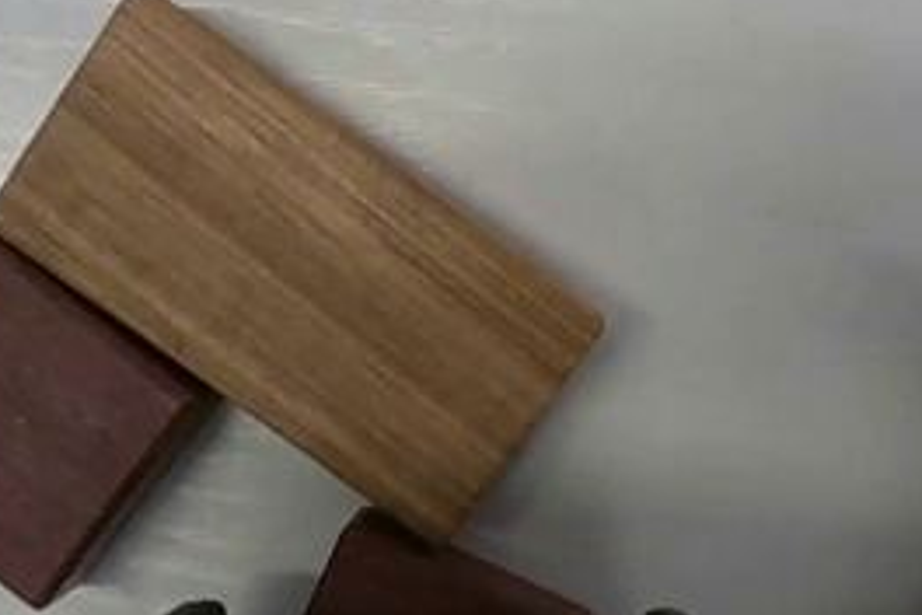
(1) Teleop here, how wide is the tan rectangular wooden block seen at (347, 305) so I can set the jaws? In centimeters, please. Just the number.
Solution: 2.9
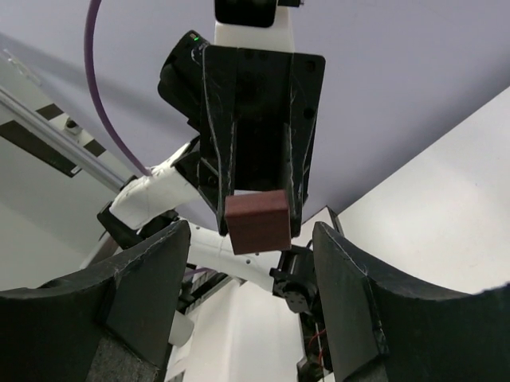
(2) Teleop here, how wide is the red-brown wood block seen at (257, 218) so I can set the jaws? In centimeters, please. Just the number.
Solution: 3.0
